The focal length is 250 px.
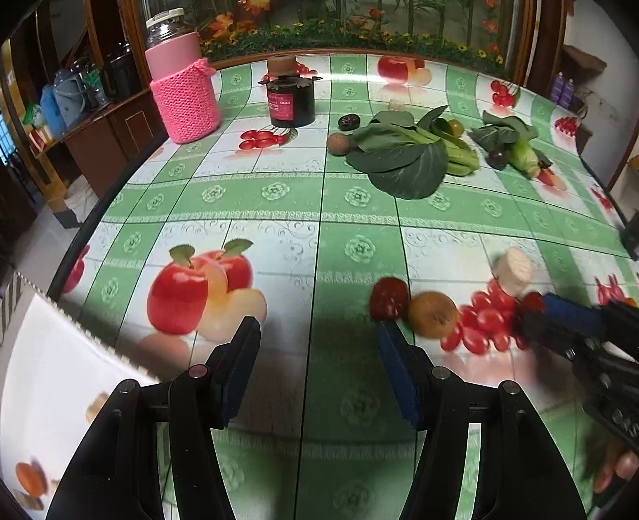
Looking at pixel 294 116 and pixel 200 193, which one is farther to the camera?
pixel 294 116

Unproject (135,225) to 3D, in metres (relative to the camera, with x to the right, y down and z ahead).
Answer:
(-0.175, -0.034, 0.194)

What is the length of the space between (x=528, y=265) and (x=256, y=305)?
0.186 m

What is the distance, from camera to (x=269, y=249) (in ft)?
0.558

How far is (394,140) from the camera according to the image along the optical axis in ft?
0.684

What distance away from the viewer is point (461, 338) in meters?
0.128

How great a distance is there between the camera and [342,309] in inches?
5.66

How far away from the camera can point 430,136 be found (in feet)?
0.676

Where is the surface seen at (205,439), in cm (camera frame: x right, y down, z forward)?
(-2.9, 4.6, 4.9)

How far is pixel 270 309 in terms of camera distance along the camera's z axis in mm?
145

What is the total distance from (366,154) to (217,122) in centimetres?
21.2

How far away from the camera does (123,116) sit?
78.8 cm

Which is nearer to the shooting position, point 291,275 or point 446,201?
point 291,275

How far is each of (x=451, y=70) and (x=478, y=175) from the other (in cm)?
24.5

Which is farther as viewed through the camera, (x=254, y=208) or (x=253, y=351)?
(x=254, y=208)

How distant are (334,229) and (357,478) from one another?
15.6 centimetres

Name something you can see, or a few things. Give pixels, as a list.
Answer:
- white tray (45, 364)

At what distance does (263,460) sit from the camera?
96 mm
